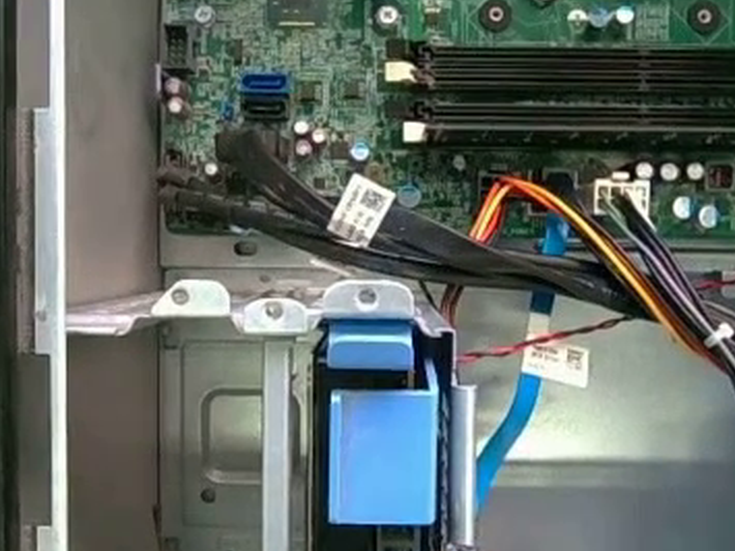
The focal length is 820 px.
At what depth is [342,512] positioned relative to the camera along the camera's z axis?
15.8 centimetres

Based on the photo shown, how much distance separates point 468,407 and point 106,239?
0.130 metres

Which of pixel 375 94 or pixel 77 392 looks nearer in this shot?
pixel 77 392

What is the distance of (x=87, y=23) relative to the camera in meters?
0.231

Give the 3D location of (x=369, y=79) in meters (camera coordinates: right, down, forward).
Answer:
(0.001, -0.070, 0.294)

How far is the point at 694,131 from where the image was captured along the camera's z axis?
0.278 metres

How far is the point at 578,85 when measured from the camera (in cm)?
28.7

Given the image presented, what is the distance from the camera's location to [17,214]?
145 mm

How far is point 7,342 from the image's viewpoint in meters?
0.143

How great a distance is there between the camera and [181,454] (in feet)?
1.026

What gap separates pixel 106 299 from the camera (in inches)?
9.59

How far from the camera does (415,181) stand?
295 millimetres

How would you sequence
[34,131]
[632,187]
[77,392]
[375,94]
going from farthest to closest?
[375,94]
[632,187]
[77,392]
[34,131]

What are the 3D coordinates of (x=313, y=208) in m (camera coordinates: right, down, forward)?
(-0.015, -0.019, 0.233)

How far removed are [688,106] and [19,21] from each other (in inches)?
8.86

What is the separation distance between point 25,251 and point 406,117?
161mm

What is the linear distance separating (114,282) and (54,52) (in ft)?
0.381

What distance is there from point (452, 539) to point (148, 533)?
15.8cm

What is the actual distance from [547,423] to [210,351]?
5.22 inches

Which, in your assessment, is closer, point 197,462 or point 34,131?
point 34,131

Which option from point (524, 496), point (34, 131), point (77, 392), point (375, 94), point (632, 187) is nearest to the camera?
point (34, 131)

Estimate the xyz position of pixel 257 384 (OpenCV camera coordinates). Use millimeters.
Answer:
(-42, 42, 313)
